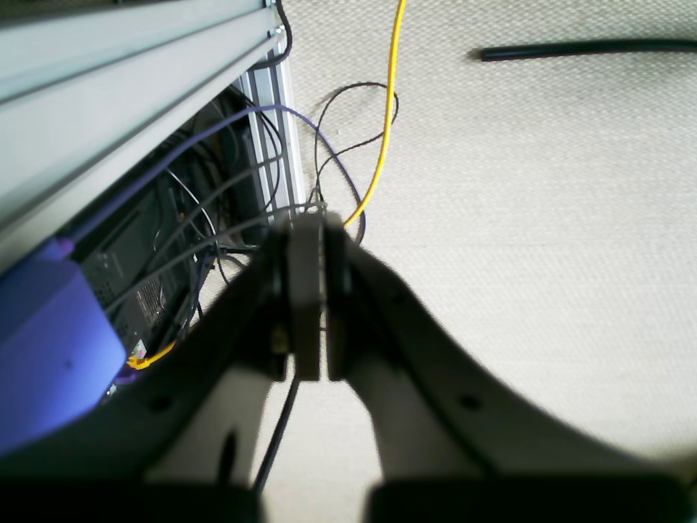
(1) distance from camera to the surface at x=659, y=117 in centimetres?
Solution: Approximately 45.4 cm
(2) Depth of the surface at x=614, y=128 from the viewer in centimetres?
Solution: Approximately 46.1 cm
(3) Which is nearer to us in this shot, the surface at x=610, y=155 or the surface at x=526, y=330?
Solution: The surface at x=610, y=155
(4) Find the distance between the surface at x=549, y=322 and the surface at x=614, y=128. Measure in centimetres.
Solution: Approximately 28.1 cm
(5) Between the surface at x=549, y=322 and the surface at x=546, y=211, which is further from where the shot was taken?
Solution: The surface at x=549, y=322
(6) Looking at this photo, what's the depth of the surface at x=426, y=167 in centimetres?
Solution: Approximately 48.5 cm
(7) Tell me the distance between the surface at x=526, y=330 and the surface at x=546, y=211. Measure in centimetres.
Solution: Approximately 20.0 cm
